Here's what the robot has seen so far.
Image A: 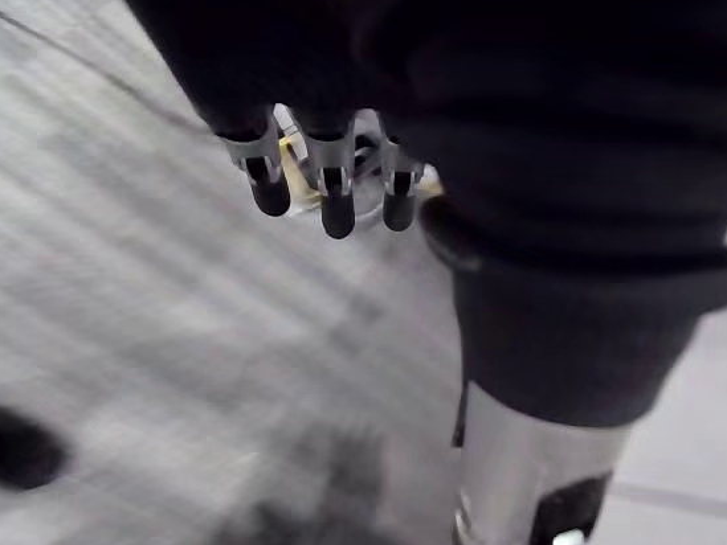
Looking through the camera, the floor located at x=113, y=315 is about 51.4cm away.
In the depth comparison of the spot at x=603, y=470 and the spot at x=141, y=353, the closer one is the spot at x=603, y=470.
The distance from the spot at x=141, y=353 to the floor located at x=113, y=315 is 5.8cm.
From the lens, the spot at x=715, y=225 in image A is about 6.2cm away.
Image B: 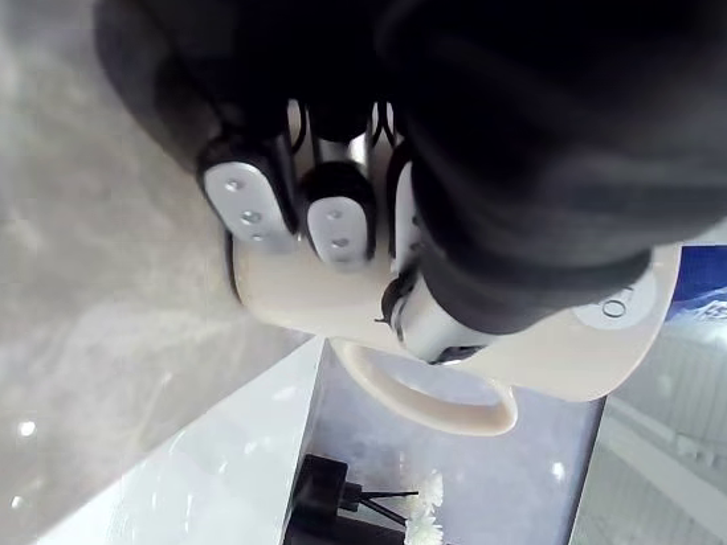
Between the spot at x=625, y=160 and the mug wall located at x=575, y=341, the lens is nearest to the spot at x=625, y=160.
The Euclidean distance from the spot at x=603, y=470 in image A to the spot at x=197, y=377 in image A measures 51.4cm.
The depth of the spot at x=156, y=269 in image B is 11.5cm.
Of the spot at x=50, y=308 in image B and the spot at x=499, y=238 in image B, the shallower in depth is the spot at x=499, y=238 in image B.
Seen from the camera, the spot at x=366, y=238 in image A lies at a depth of 66.0cm.
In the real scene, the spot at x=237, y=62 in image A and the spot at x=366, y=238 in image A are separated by 58.0cm, point to point.
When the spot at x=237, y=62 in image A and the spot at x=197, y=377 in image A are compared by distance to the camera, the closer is the spot at x=237, y=62 in image A.
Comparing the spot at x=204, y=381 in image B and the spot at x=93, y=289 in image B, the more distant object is the spot at x=204, y=381 in image B.
